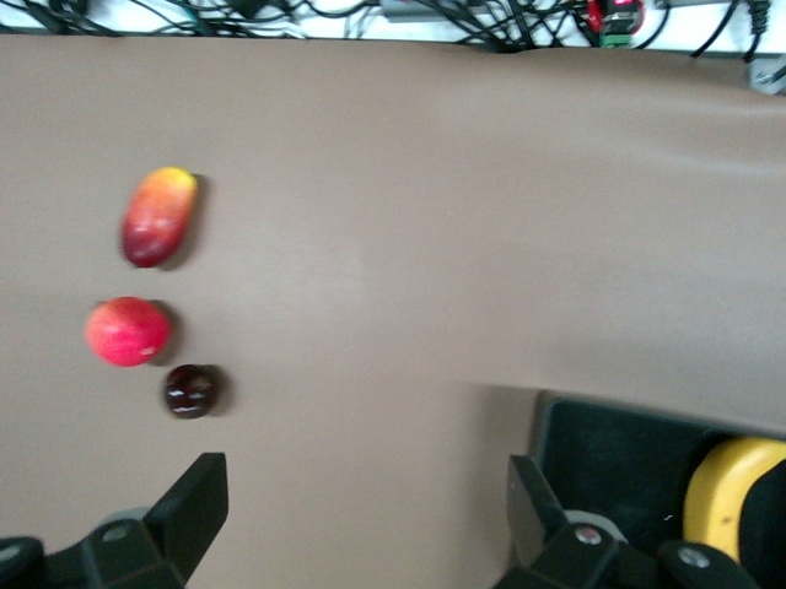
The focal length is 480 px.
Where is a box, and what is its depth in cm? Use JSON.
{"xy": [639, 449], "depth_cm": 49.1}
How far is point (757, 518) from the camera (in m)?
0.477
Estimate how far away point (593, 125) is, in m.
0.504
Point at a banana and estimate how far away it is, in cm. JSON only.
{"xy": [741, 485], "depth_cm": 44.9}
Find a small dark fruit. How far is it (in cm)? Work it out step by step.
Pixel: (190, 390)
Opposite edges: (191, 365), (191, 417)
Span in pixels = 417 - 365 = 52 px
Physical span ~ 5.7 cm
Depth = focal length * physical span / span in pixels = 480 * 5.7 / 52 = 52.6 cm
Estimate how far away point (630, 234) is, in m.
0.497
